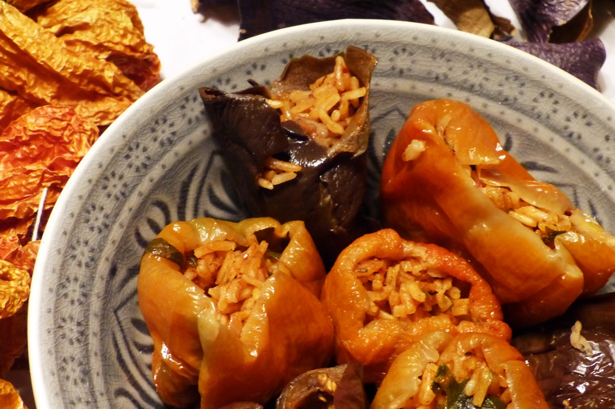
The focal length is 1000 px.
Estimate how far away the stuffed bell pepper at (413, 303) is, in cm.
32.8
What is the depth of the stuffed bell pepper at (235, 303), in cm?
32.8
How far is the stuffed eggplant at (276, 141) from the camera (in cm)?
34.9
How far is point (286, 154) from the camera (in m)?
0.325
